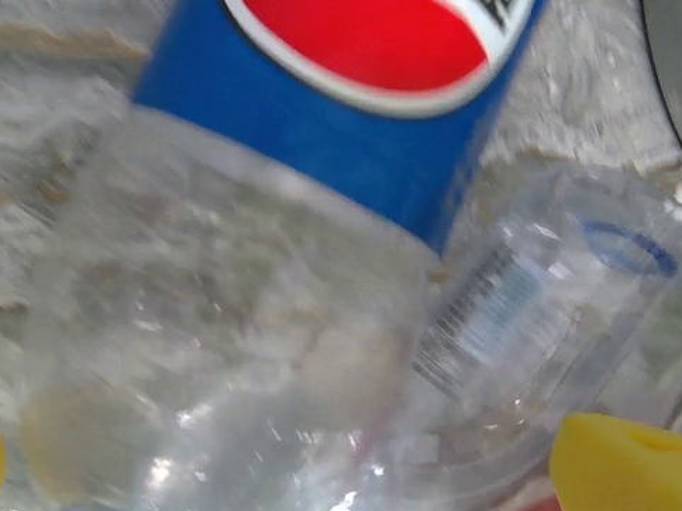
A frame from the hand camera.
Prompt: how far ahead along the gripper direction is the blue-labelled bottle at pixel (289, 237)
Give it in cm. Number only.
Response: 4.8

Prompt: How far left or right should I steer the arm to line up with the blue-labelled bottle at pixel (289, 237) in cm? Number only. Use signs: + is right.
Response: 0.3

